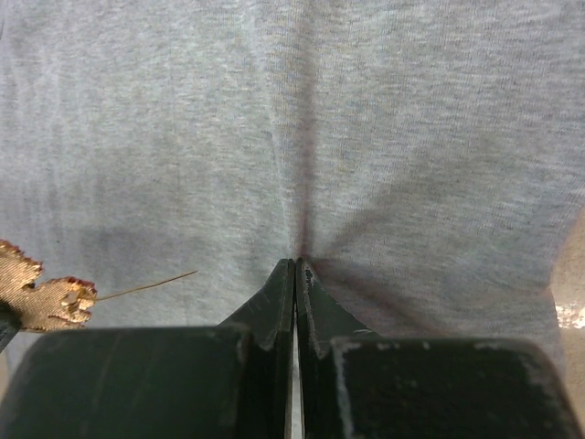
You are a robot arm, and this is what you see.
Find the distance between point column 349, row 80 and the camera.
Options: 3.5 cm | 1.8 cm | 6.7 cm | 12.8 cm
12.8 cm
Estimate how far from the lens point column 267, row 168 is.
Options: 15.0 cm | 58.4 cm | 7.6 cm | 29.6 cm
15.0 cm
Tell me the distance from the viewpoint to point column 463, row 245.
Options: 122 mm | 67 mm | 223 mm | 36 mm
122 mm
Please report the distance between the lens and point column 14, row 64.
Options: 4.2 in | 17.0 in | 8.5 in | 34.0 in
8.5 in
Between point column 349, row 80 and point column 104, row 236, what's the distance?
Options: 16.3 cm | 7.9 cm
16.3 cm
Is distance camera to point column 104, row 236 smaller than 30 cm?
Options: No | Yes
Yes
